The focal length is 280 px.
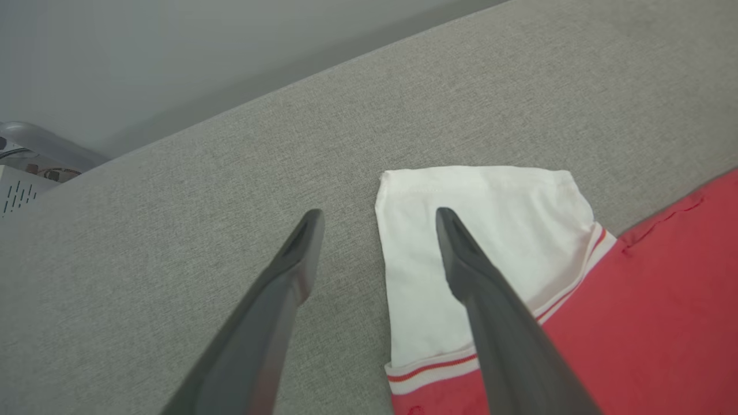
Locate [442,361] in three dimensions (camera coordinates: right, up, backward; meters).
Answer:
(0.042, -0.093, -0.158)

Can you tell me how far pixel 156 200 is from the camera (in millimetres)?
189

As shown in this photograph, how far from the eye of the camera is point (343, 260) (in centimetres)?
17.3

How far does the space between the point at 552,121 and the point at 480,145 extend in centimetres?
5.8

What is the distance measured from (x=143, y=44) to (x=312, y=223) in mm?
370

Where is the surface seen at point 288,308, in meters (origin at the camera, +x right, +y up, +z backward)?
(-0.021, -0.029, -0.074)

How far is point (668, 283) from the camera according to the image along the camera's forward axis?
16.5cm

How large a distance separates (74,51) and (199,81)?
0.13 meters

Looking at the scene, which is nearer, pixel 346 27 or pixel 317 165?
pixel 317 165

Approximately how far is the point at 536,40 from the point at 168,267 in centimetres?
31.9

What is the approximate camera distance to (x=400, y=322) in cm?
16.3

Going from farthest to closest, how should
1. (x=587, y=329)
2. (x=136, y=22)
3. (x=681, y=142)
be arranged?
1. (x=136, y=22)
2. (x=681, y=142)
3. (x=587, y=329)

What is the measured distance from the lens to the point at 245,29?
0.34m

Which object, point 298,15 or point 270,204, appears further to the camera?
point 298,15

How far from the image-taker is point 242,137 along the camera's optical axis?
8.01 inches

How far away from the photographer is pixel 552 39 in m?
0.22

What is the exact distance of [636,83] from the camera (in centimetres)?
21.0
